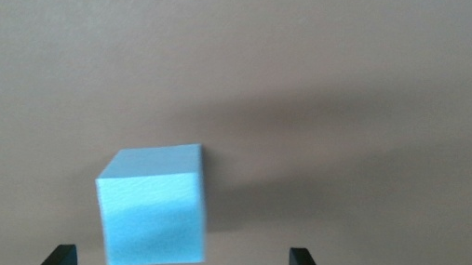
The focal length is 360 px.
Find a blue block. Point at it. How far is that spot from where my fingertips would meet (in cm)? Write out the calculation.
Where the fingertips would meet: pixel (186, 254), depth ≈ 16.4 cm
Blue block: pixel (150, 187), depth ≈ 20.0 cm
Ahead = object depth − fingertip depth = 20.0 − 16.4 = 3.6 cm
Right of the fingertips ≈ -2.2 cm
Down from the fingertips ≈ -2.4 cm
Total distance = √(ahead² + right² + down²) = √(3.6² + (-2.2)² + (-2.4)²) = 4.9 cm
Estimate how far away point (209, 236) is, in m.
0.286
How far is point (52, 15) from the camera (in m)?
0.251
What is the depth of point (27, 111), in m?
0.264
